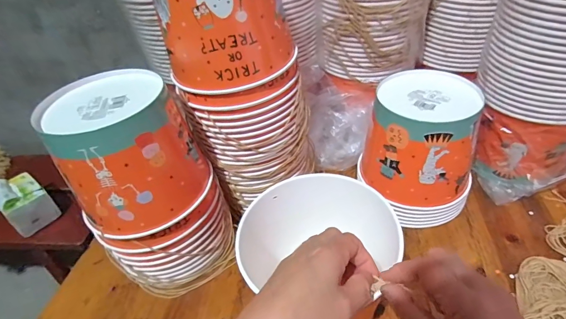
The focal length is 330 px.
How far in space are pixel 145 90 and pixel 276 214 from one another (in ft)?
0.664

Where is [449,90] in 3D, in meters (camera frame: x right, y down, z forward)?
(0.221, -0.091, 0.429)

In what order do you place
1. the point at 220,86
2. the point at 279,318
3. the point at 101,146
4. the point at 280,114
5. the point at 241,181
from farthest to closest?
the point at 241,181
the point at 280,114
the point at 220,86
the point at 101,146
the point at 279,318

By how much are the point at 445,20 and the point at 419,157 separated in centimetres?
25.7

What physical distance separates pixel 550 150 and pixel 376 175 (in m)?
0.245

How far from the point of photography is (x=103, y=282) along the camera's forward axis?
0.478 m

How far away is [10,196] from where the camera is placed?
31.47 inches

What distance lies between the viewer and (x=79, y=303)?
0.461 metres

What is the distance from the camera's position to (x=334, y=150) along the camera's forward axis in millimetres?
568

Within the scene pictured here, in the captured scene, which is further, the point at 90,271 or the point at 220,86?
the point at 90,271

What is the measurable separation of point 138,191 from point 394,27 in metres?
0.416

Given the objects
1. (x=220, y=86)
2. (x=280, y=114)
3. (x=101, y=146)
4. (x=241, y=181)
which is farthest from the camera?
(x=241, y=181)

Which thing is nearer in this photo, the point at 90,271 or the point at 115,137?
the point at 115,137

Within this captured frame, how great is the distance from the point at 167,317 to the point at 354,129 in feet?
1.288

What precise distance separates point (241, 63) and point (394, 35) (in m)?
0.262

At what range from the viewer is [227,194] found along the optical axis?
510mm

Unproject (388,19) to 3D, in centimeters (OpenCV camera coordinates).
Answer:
(15.5, -20.5, 48.1)

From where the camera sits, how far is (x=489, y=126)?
471 mm

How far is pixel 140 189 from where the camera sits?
0.358 meters

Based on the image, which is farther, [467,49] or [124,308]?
[467,49]

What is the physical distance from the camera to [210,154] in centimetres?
46.1

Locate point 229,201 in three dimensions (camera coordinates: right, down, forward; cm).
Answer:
(-8.1, 6.5, 51.2)

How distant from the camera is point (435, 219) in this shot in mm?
457
